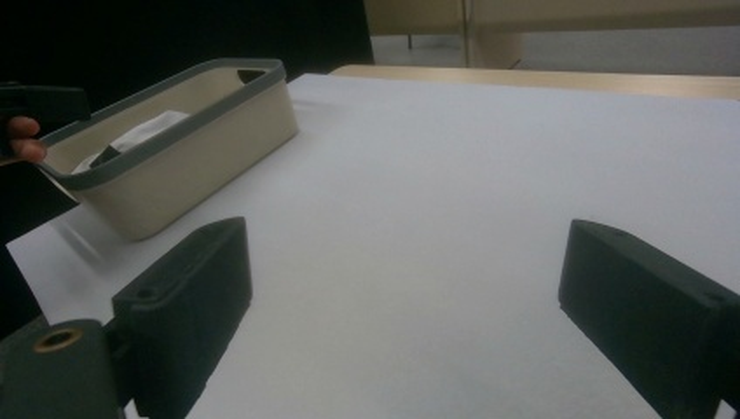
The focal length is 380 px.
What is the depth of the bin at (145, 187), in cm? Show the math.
True size ≈ 24.6 cm
Edges: (74, 197), (289, 96)
Size in pixels = √((289 − 74)² + (197 − 96)²) = 238 px
Depth = focal length × true size / size in pixels = 380 × 24.6 / 238 = 39.3 cm
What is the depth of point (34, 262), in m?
0.399
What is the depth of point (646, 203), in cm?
27.4
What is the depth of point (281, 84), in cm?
45.5
